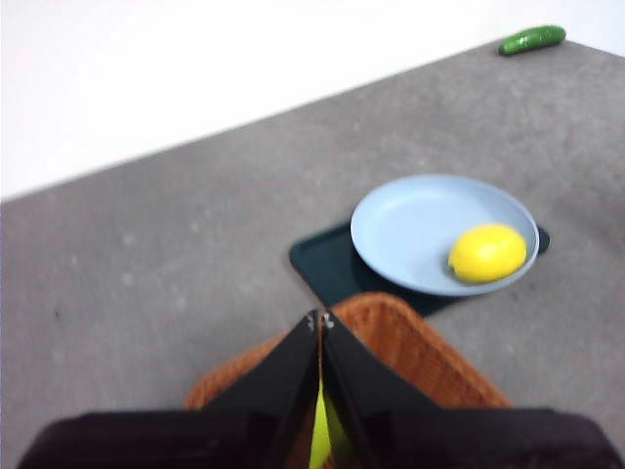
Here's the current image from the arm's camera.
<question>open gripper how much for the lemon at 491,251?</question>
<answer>About 7.7 cm</answer>
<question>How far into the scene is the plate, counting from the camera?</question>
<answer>About 55.3 cm</answer>
